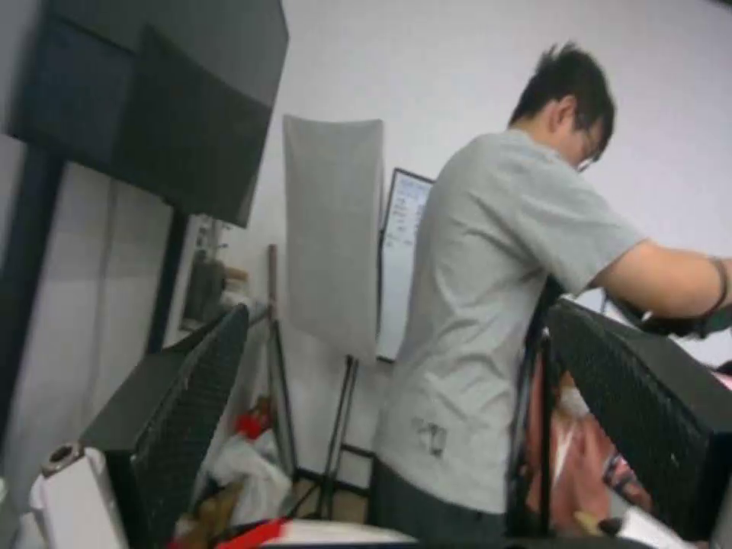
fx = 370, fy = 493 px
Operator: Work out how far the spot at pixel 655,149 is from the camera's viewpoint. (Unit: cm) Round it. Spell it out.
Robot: Two hundred sixty-four centimetres
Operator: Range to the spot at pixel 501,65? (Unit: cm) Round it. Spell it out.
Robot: Two hundred seventy-three centimetres
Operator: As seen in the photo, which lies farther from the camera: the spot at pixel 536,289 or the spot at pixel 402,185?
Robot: The spot at pixel 402,185
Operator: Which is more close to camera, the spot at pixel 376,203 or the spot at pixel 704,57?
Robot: The spot at pixel 376,203
